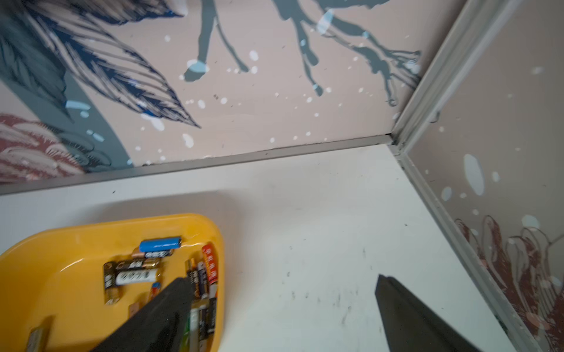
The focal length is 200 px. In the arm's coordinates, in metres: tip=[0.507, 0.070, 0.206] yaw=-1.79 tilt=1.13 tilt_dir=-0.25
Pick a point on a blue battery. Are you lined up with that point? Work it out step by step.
Blue battery: at (160, 244)
Spot straight below the gripper: (273, 320)
Gap right in the picture ≈ -0.165 m
Gap up in the picture ≈ 0.081 m
Picture right, in the arm's axes = (cos(yaw), sin(yaw)) = (cos(-1.79), sin(-1.79)) = (-0.217, -0.976)
Picture up, in the arm's axes = (-sin(yaw), cos(yaw)) = (0.976, -0.217)
Move = gap right * picture right + gap up * picture up = -0.165 * (-0.217, -0.976) + 0.081 * (0.976, -0.217) = (0.115, 0.143) m
Target = tip + move = (0.507, 0.070) + (0.115, 0.143) = (0.622, 0.213) m
Distance to move = sqrt(0.115^2 + 0.143^2) = 0.184 m
Lined up (within 0.02 m)? 0.184 >= 0.02, so no
